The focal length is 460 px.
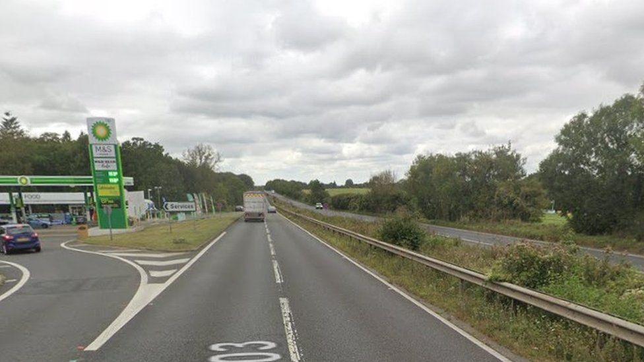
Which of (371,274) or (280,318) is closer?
(280,318)

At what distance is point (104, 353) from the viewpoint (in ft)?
21.2

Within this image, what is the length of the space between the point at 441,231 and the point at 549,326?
32.2 metres

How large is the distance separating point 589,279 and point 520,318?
3.85 metres

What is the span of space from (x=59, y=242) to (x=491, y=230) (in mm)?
31651

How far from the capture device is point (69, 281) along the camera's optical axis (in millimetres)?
13438

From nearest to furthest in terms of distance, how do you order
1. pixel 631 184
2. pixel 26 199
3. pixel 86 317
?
1. pixel 86 317
2. pixel 631 184
3. pixel 26 199

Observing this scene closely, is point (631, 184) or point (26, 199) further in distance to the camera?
point (26, 199)

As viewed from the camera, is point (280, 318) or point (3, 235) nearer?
point (280, 318)

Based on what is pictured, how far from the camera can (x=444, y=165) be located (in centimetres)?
5000

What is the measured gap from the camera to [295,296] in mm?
10562

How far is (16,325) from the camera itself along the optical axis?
8266mm

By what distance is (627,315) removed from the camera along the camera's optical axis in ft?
22.2

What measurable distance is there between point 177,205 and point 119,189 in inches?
377

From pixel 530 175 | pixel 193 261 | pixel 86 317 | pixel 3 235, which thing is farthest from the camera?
pixel 530 175

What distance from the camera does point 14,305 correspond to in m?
10.1

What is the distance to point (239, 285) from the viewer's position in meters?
12.0

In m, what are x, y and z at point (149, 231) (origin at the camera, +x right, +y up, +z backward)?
(-13.79, -4.06, -36.81)

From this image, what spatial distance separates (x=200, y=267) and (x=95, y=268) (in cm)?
382

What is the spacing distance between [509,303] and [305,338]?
4.53m

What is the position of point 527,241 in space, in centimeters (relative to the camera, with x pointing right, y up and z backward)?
(462, -136, -1035)

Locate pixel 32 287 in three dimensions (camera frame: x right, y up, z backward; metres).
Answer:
(-7.91, -2.92, -12.57)

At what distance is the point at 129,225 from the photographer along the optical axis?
4559 cm
